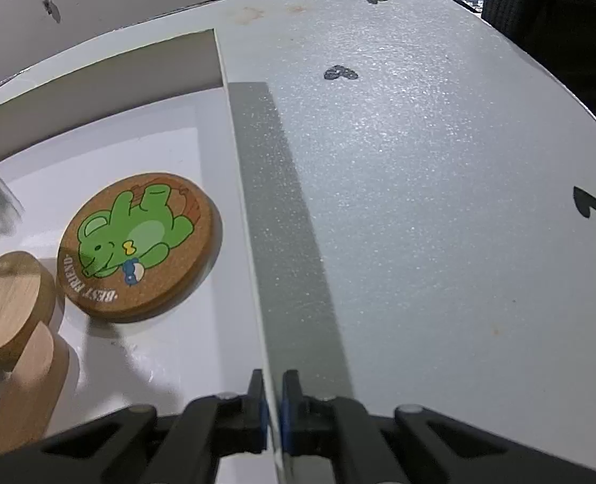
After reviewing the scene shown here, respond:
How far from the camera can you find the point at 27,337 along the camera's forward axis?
0.564 ft

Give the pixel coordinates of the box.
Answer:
(231, 211)

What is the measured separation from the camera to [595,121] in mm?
265

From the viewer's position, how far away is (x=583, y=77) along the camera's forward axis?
0.443 meters

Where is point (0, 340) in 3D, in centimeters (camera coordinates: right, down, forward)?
(-16.0, 4.9, 16.5)

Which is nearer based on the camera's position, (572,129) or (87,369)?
(87,369)

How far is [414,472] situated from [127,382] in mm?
146

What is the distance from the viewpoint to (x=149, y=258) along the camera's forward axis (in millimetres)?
197

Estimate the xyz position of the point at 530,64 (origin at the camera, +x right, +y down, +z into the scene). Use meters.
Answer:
(0.229, -0.181, 0.315)

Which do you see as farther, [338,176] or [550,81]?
[550,81]

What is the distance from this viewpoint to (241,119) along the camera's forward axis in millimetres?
276

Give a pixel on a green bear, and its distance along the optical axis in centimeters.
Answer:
[138, 245], 20.2 centimeters

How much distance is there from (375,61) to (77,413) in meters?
0.334

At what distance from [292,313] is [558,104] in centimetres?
29.2

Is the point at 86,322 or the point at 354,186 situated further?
the point at 354,186

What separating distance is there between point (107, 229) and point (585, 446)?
0.914 feet

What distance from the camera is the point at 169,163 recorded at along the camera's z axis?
0.826 ft

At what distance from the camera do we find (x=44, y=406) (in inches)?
5.93

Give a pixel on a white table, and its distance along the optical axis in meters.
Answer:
(429, 179), 0.229 meters

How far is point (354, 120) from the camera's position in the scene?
265 millimetres
